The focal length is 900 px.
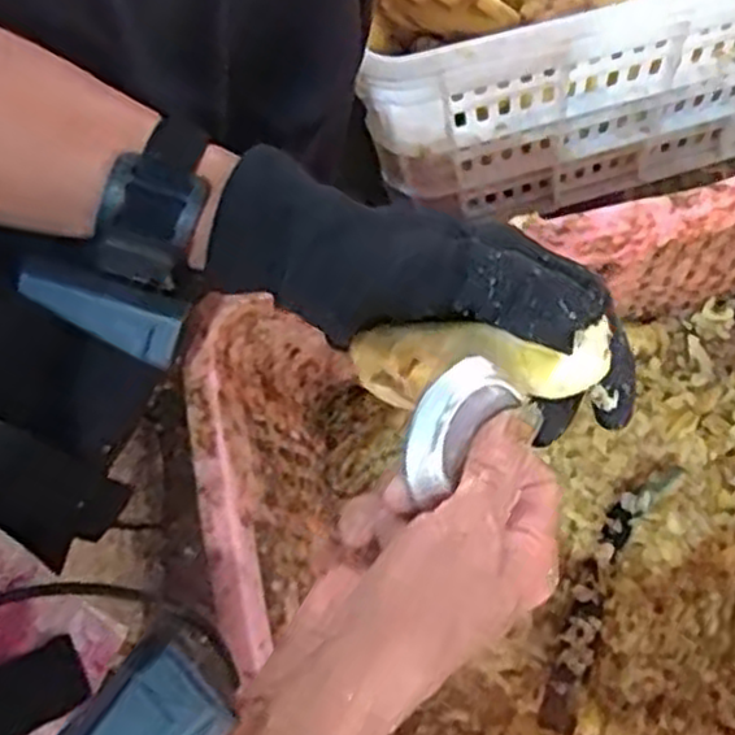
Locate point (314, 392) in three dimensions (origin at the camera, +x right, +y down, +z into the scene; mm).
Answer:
(-33, 16, 697)

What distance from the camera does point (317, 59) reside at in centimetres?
44.2

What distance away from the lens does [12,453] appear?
421 mm

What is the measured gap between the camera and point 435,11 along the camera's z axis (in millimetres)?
636

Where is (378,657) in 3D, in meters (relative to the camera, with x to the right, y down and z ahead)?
(0.006, 0.089, 0.294)

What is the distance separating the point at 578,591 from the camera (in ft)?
2.083

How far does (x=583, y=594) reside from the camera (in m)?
0.634

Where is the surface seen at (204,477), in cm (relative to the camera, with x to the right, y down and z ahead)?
(-7.9, 5.5, 50.2)

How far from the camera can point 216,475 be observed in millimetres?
503

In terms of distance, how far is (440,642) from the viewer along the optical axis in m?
0.298

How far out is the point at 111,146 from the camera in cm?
37.0

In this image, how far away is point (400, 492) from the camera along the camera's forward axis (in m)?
0.330
